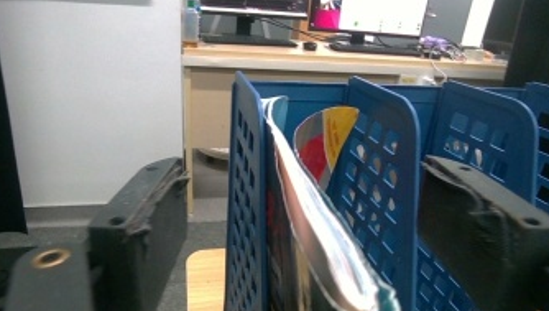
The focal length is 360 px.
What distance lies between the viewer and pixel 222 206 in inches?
69.17

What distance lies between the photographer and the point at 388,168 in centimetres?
21.5

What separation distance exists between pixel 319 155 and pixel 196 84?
1.279 m

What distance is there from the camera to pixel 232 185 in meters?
0.265

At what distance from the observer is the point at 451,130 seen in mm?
272

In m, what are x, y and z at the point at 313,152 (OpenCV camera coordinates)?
(0.027, -0.002, 0.250)

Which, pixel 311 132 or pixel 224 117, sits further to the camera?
pixel 224 117

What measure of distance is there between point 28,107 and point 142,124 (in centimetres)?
41.6

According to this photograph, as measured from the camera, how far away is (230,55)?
4.759 feet

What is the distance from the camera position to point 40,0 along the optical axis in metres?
1.204

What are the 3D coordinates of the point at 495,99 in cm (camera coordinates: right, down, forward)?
(14.3, -3.6, 23.4)

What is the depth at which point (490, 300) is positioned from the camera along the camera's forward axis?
7.4 centimetres

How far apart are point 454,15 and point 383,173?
9.215 feet

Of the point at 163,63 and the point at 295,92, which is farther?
the point at 163,63

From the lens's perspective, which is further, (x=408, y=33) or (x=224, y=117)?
(x=408, y=33)

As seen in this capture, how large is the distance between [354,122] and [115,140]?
4.583 ft

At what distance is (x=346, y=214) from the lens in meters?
0.266

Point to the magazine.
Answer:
[319,241]
